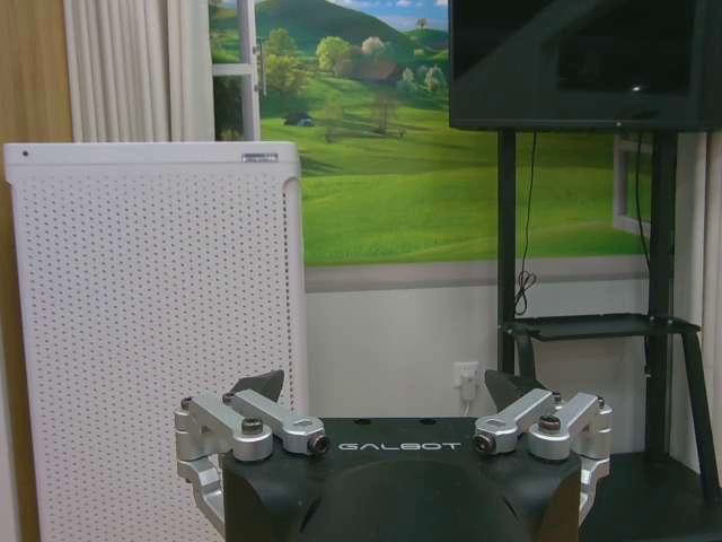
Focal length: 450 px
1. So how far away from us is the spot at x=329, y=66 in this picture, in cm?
Roughly 137.8 cm from the viewpoint.
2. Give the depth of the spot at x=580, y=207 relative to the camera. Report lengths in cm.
Approximately 147.7 cm.
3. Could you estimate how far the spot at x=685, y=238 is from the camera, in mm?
Approximately 1419 mm.
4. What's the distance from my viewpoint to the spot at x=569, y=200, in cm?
It's roughly 147.2 cm from the lens.
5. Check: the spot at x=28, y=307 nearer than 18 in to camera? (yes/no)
no
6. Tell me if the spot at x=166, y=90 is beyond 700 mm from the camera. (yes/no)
yes
